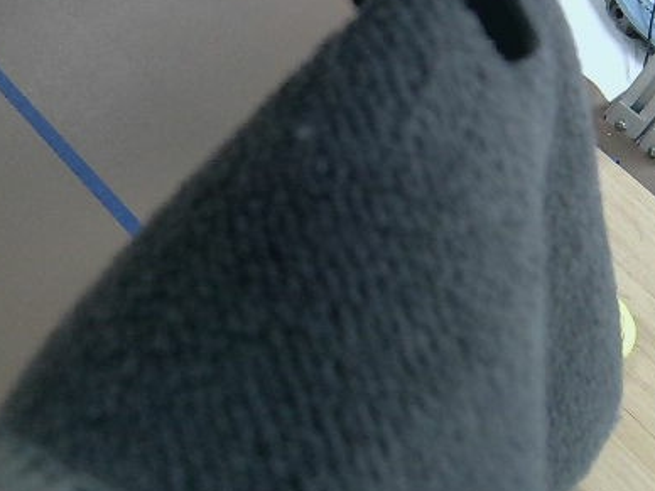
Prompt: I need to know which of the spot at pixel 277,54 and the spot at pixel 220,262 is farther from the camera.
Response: the spot at pixel 277,54

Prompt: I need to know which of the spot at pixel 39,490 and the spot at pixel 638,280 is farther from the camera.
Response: the spot at pixel 638,280

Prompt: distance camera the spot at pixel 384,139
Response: 3.5 inches

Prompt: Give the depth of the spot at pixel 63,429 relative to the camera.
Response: 3.1 inches

